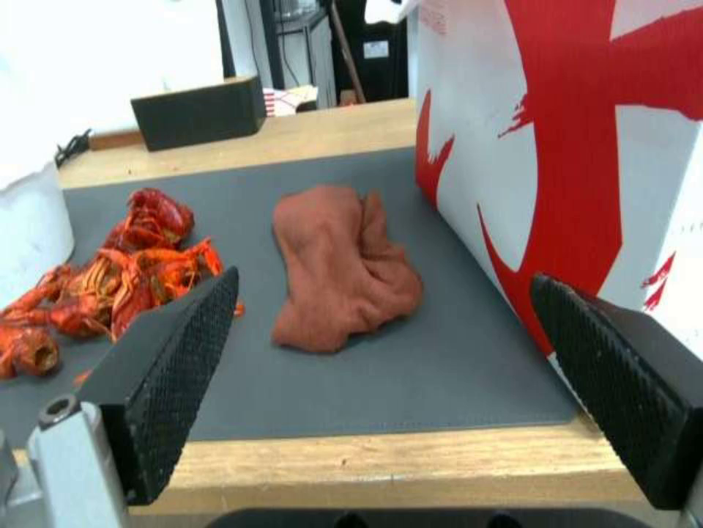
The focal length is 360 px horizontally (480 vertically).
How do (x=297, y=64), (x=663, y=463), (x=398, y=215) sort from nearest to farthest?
(x=663, y=463) < (x=398, y=215) < (x=297, y=64)

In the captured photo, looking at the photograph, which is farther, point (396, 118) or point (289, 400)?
point (396, 118)

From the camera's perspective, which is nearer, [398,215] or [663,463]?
[663,463]

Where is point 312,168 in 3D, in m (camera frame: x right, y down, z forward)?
(-0.063, -0.114, 0.552)

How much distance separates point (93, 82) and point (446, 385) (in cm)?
90.4

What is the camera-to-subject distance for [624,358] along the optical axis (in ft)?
0.272

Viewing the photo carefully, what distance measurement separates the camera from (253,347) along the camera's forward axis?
0.286m

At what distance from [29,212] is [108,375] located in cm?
41.6

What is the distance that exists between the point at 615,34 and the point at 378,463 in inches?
7.79

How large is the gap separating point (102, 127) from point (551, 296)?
97.4 cm

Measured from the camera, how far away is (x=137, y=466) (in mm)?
71

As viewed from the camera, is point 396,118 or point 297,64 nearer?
point 396,118

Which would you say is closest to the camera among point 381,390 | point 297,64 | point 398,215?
point 381,390

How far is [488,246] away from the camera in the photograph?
27.8 cm

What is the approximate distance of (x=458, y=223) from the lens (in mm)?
332

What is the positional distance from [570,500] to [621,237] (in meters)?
0.114

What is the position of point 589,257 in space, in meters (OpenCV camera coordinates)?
(0.124, -0.004, 0.187)

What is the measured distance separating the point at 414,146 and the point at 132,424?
1.782 feet

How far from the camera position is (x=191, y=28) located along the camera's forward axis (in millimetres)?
695

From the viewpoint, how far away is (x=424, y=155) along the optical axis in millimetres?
388

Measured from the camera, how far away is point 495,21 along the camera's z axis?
0.734ft

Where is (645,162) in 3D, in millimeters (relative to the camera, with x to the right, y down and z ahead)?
(125, -34, 152)

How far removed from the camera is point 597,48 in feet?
0.534
